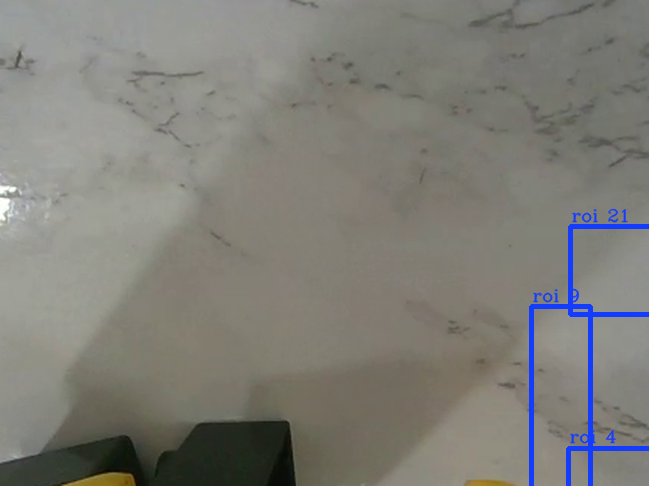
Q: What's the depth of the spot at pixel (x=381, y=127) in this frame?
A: Roughly 4.3 inches.
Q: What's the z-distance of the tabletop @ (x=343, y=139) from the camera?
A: Roughly 4.4 inches.
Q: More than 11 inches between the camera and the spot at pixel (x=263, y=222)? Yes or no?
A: No.
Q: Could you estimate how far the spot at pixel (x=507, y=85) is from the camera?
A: Roughly 4.3 inches.
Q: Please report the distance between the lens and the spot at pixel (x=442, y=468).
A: Roughly 4.6 inches.
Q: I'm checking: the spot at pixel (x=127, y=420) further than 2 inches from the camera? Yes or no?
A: Yes.
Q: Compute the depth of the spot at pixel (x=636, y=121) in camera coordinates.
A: Roughly 4.3 inches.
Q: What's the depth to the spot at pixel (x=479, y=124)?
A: Roughly 4.3 inches.
